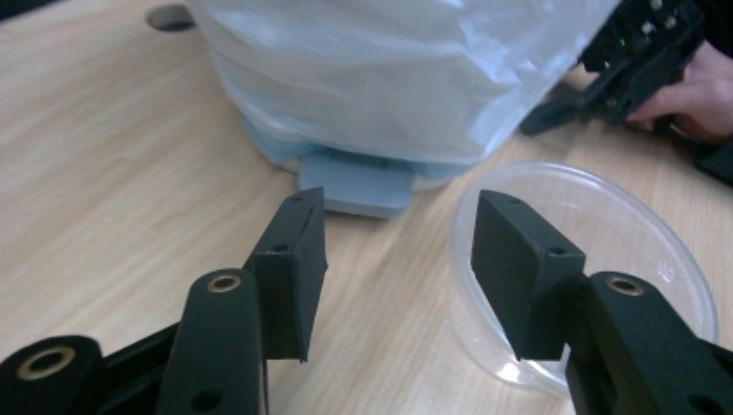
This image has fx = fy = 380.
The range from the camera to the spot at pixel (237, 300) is 6.6 cm.
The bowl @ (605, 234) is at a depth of 25.8 cm.
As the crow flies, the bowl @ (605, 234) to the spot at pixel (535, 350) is 22.0 cm.
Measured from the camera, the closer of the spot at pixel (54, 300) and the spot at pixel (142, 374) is the spot at pixel (142, 374).
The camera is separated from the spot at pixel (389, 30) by 12.8 cm.
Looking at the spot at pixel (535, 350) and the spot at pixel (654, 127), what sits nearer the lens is the spot at pixel (535, 350).
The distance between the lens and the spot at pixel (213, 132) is 26.7 cm.
